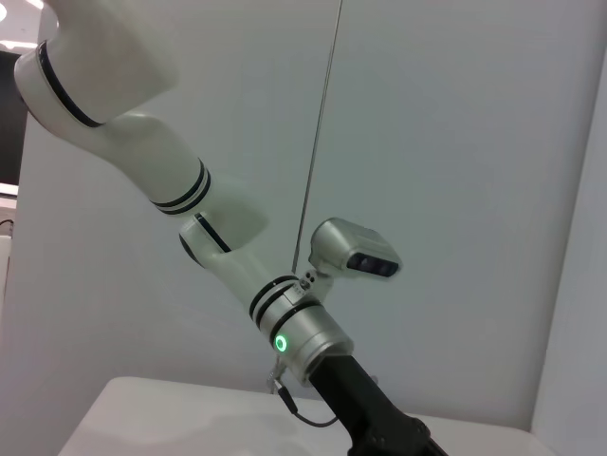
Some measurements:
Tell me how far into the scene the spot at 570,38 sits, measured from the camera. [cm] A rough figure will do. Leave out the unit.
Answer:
77
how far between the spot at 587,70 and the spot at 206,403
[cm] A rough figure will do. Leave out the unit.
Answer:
66
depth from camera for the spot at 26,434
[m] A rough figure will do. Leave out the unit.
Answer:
0.78
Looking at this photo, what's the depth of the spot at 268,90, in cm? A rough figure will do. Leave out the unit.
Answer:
75
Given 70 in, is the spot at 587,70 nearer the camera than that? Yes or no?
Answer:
yes
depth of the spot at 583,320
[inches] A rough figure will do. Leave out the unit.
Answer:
29
